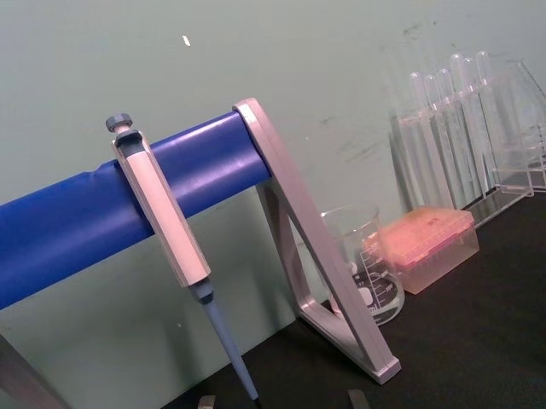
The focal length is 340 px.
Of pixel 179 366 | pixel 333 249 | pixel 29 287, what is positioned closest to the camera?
pixel 29 287

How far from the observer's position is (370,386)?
335mm

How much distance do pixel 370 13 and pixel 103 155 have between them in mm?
434

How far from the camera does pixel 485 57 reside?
0.588 m

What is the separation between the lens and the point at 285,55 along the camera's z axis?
18.34 inches

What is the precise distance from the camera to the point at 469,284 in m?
0.415

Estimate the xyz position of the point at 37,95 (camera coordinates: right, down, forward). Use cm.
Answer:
(-26.3, -11.6, 36.9)

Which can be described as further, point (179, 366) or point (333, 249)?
point (179, 366)

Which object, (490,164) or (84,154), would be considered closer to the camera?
(84,154)

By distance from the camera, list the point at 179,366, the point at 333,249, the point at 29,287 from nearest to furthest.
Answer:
1. the point at 29,287
2. the point at 333,249
3. the point at 179,366

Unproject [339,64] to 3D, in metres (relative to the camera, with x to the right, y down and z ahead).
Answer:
(0.097, -0.200, 0.495)

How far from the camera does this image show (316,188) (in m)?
0.499

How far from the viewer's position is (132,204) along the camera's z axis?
243mm

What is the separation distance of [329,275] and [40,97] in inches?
14.42

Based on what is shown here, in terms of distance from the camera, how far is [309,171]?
0.492m

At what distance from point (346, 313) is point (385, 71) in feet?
1.272

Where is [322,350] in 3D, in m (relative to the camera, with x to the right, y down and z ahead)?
(0.058, 0.183, 0.405)

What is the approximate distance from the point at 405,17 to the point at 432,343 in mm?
480

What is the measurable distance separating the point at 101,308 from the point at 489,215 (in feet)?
1.900

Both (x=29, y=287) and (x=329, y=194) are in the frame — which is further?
(x=329, y=194)

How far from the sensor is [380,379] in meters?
0.327

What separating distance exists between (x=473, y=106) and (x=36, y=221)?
0.636 meters

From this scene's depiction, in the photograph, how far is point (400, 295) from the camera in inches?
16.39
